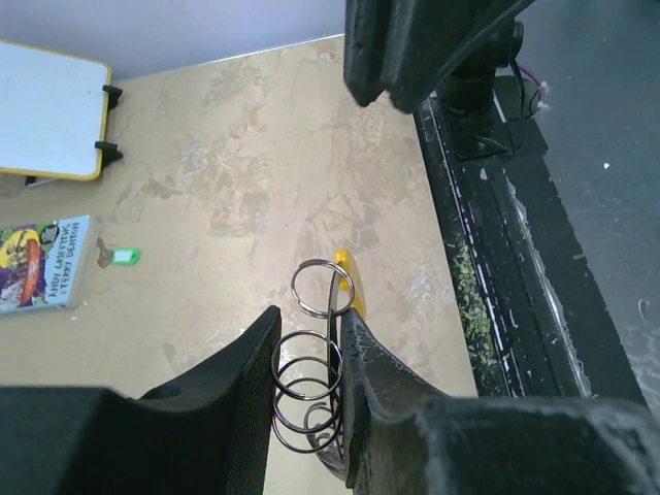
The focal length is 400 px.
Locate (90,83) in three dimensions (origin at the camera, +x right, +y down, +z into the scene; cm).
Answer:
(-42.9, -29.4, 69.4)

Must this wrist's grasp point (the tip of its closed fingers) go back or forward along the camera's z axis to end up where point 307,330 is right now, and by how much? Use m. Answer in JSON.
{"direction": "forward", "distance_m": 0.272}

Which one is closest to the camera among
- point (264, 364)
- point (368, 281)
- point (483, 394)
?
point (264, 364)

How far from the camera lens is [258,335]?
0.370ft

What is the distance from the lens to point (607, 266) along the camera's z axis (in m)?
0.418

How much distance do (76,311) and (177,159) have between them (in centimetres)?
26.2

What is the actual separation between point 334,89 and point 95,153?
386 millimetres

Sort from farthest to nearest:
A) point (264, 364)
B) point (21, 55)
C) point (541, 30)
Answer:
point (21, 55), point (541, 30), point (264, 364)

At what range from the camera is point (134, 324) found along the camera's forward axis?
488 mm

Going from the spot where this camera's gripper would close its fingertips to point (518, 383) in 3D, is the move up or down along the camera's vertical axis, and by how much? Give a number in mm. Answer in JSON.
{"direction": "down", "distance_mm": 103}

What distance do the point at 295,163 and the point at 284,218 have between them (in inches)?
3.68

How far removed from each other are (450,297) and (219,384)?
39.0 centimetres

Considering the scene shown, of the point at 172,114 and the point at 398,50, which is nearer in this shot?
the point at 398,50

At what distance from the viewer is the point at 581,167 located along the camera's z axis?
481mm

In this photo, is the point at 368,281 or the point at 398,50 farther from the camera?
the point at 368,281

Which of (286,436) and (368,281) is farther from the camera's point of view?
(368,281)

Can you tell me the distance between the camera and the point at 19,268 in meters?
0.538

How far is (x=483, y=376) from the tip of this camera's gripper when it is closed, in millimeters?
312

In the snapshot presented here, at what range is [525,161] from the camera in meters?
0.500

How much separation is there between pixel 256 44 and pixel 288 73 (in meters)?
0.153

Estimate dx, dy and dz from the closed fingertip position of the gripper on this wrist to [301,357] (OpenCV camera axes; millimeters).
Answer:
(-28, 90, 284)

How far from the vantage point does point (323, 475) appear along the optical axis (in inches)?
14.69

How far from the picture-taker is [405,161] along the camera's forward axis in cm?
54.2

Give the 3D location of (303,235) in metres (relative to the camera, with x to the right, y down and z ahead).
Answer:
(-0.040, -0.020, 0.510)

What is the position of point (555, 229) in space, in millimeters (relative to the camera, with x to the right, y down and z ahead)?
(248, -24, 449)

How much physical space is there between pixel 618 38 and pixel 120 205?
0.769 metres

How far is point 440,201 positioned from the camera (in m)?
0.505
